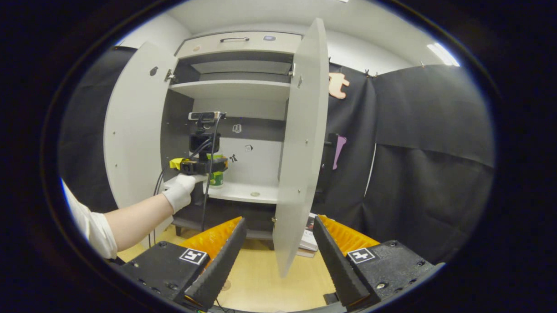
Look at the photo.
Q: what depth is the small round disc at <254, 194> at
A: 52.4 centimetres
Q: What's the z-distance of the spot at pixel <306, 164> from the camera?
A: 24.9 centimetres
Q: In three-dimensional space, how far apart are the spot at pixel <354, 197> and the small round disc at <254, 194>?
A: 95.5 centimetres
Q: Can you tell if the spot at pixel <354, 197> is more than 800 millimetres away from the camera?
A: yes
